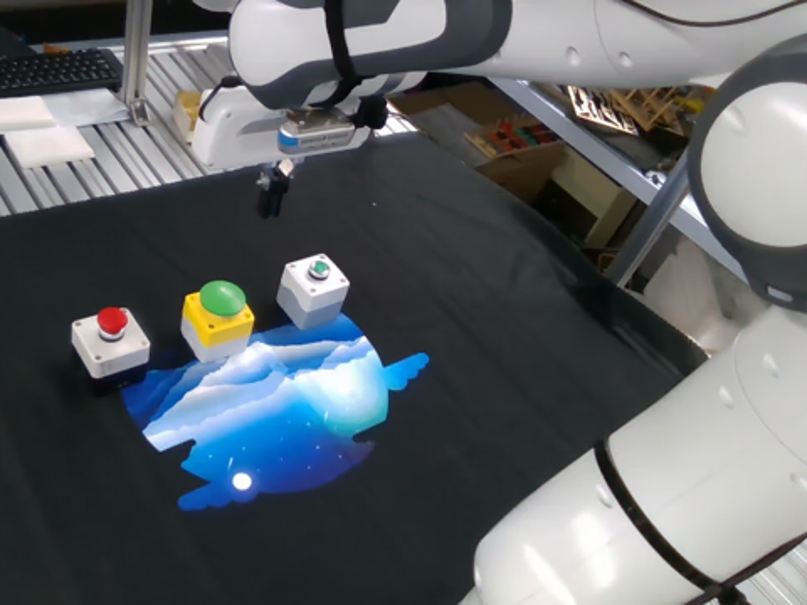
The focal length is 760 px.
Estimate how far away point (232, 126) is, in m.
0.73
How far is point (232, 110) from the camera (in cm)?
72.0
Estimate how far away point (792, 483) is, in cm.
39.5
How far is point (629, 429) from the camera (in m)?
0.50
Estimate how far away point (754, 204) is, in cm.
31.7
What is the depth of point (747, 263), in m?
0.35
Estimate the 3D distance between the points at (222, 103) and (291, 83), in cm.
17.0
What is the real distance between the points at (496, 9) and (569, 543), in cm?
33.0
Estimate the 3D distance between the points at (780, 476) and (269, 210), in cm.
58.7
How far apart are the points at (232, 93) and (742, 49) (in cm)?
46.0
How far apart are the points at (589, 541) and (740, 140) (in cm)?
27.0
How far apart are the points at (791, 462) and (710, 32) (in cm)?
22.1
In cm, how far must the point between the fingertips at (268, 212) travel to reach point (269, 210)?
1.5
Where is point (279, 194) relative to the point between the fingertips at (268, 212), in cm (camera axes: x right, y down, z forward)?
1.5, -1.8, -2.5
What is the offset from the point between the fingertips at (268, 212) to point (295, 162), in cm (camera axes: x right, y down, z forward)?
3.3, -4.9, -5.1
